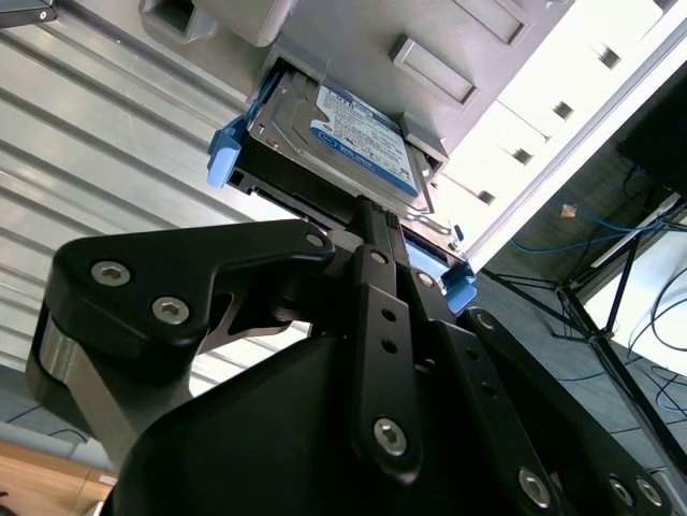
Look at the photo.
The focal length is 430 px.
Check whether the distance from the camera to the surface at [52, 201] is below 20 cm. no
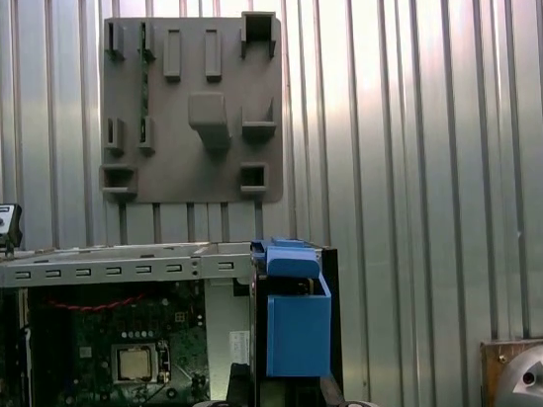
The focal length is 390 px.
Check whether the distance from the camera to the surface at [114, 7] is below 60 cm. yes
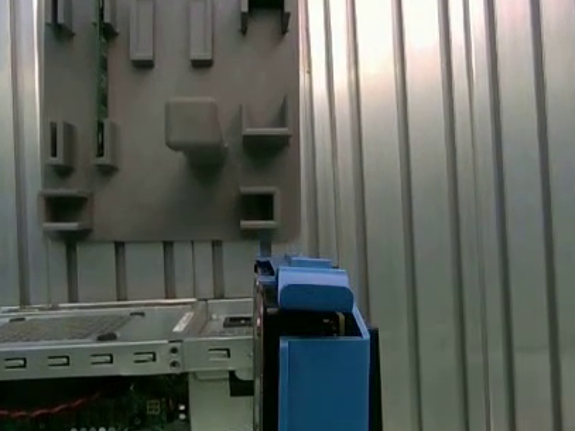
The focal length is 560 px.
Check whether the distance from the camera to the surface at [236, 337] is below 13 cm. no
